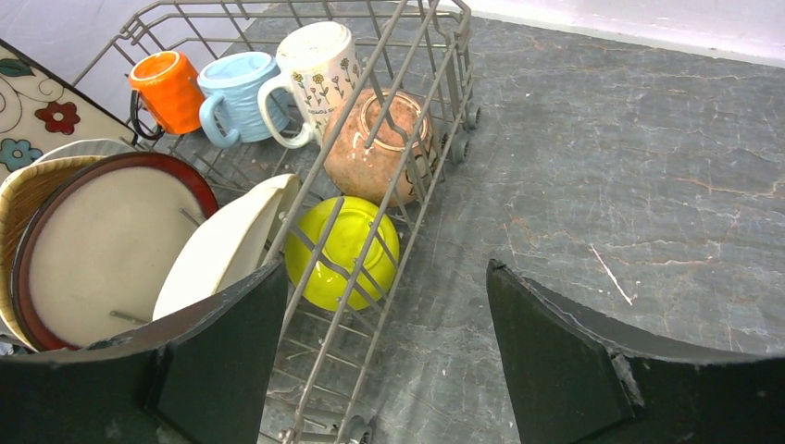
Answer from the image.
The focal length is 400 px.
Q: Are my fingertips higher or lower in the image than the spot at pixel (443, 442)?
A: higher
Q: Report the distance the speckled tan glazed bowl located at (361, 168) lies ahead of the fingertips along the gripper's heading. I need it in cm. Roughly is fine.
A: ~20 centimeters
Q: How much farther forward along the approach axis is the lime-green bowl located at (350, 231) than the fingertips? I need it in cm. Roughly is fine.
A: ~14 centimeters
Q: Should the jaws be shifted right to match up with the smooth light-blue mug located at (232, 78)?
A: no
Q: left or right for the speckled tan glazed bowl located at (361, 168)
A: left
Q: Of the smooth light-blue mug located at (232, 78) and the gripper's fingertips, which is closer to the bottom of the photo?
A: the gripper's fingertips
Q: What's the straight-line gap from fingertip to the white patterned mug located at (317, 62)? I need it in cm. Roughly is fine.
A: ~32 centimeters
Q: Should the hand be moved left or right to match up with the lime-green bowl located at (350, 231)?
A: left
